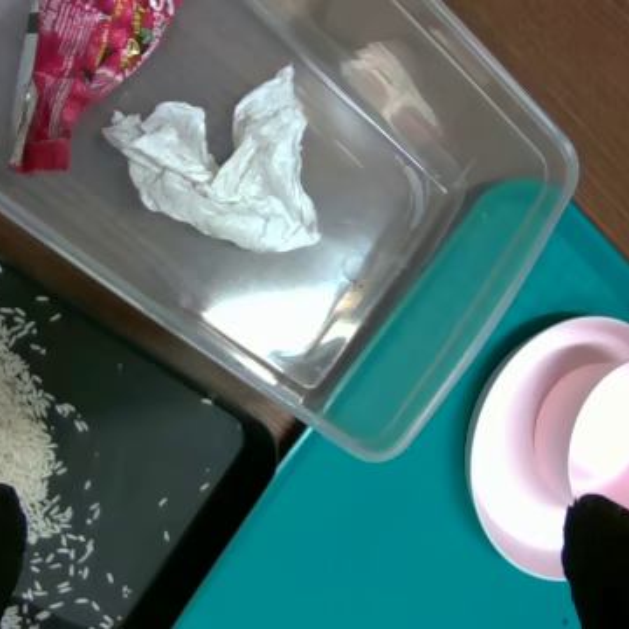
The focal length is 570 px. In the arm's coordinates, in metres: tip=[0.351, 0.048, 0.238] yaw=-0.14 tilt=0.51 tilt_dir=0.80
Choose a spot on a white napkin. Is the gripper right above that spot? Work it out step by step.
White napkin: at (243, 201)
Spot straight below the gripper: (163, 352)
Gap right in the picture ≈ 0.039 m
Gap up in the picture ≈ 0.083 m
Picture right, in the arm's axes = (cos(yaw), sin(yaw)) = (cos(-0.14), sin(-0.14)) = (0.990, -0.140)
Picture up, in the arm's axes = (-sin(yaw), cos(yaw)) = (0.140, 0.990)
Move = gap right · picture right + gap up · picture up = 0.039 · (0.990, -0.140) + 0.083 · (0.140, 0.990) = (0.050, 0.077) m
New position = tip + move = (0.351, 0.048) + (0.050, 0.077) = (0.401, 0.125) m
Length of the move = √(0.050² + 0.077²) = 0.092 m
Lined up (within 0.02 m)? 0.092 ≥ 0.02, so no
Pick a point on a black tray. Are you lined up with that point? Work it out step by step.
Black tray: at (165, 444)
Spot straight below the gripper: (163, 352)
Gap right in the picture ≈ 0.000 m
Gap up in the picture ≈ -0.053 m
Picture right, in the arm's axes = (cos(yaw), sin(yaw)) = (cos(-0.14), sin(-0.14)) = (0.990, -0.140)
Picture up, in the arm's axes = (-sin(yaw), cos(yaw)) = (0.140, 0.990)
Move = gap right · picture right + gap up · picture up = 0.000 · (0.990, -0.140) + (-0.053) · (0.140, 0.990) = (-0.007, -0.052) m
New position = tip + move = (0.351, 0.048) + (-0.007, -0.052) = (0.344, -0.004) m
Length of the move = √((-0.007)² + (-0.052)²) = 0.052 m
Lined up (within 0.02 m)? 0.052 ≥ 0.02, so no
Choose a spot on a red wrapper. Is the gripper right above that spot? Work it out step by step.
Red wrapper: at (91, 41)
Spot straight below the gripper: (163, 352)
Gap right in the picture ≈ -0.037 m
Gap up in the picture ≈ 0.158 m
Picture right, in the arm's axes = (cos(yaw), sin(yaw)) = (cos(-0.14), sin(-0.14)) = (0.990, -0.140)
Picture up, in the arm's axes = (-sin(yaw), cos(yaw)) = (0.140, 0.990)
Move = gap right · picture right + gap up · picture up = -0.037 · (0.990, -0.140) + 0.158 · (0.140, 0.990) = (-0.015, 0.162) m
New position = tip + move = (0.351, 0.048) + (-0.015, 0.162) = (0.336, 0.210) m
Length of the move = √((-0.015)² + 0.162²) = 0.163 m
Lined up (within 0.02 m)? 0.163 ≥ 0.02, so no
